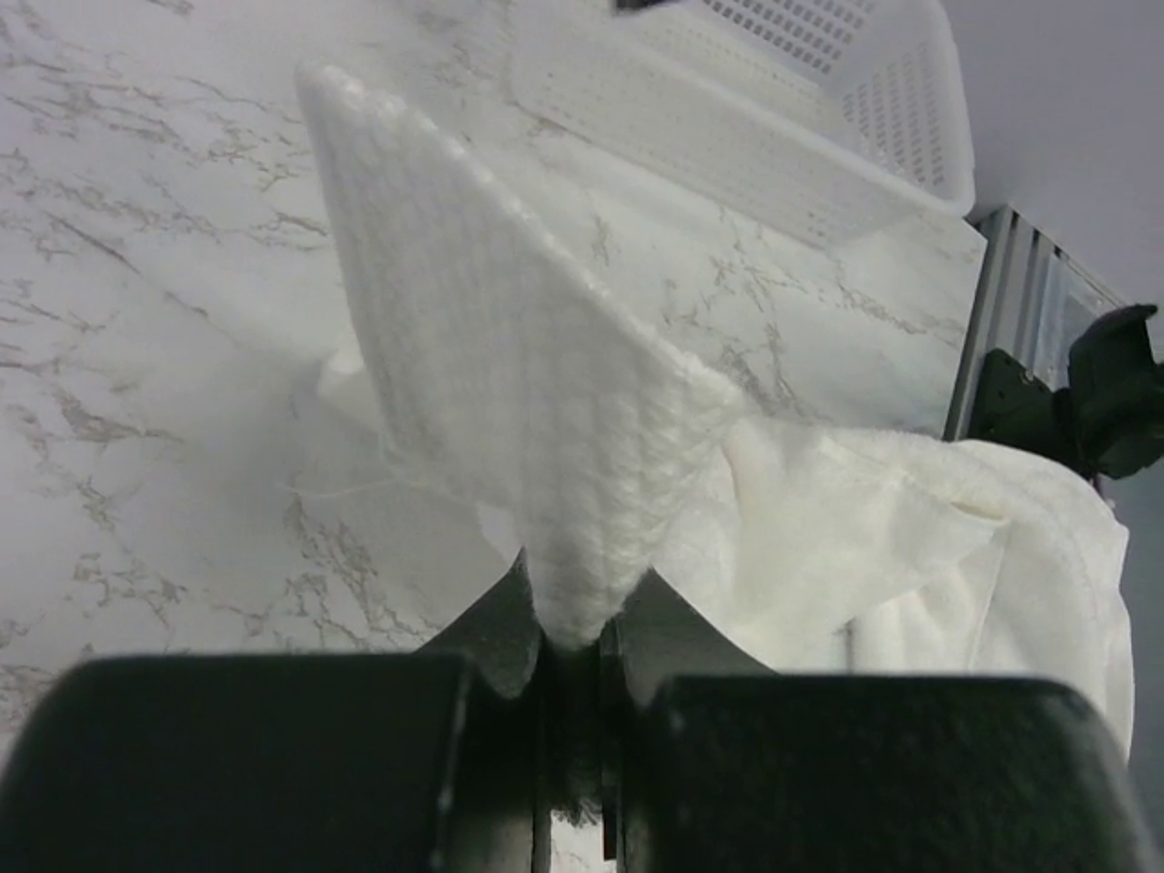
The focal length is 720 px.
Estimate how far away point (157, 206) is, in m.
0.36
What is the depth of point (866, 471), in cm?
37.8
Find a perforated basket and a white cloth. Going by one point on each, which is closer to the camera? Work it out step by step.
Perforated basket: pixel (704, 110), depth: about 43.8 cm
White cloth: pixel (548, 353), depth: about 7.6 cm
Compare the depths: 7.6 < 43.8
Closer: white cloth
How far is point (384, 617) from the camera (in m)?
0.33
